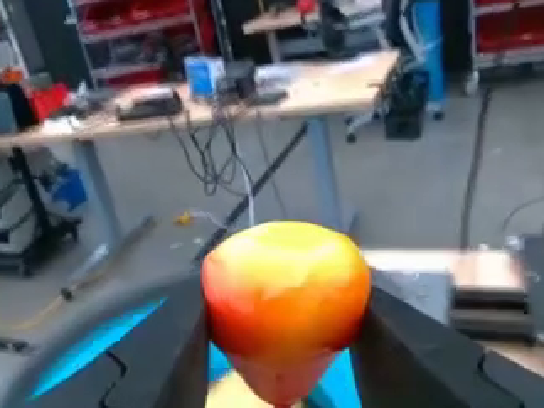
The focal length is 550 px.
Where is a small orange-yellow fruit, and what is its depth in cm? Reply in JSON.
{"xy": [282, 300], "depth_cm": 8.9}
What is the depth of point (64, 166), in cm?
334.1
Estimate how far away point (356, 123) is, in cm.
361.8
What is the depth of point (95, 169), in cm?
274.5
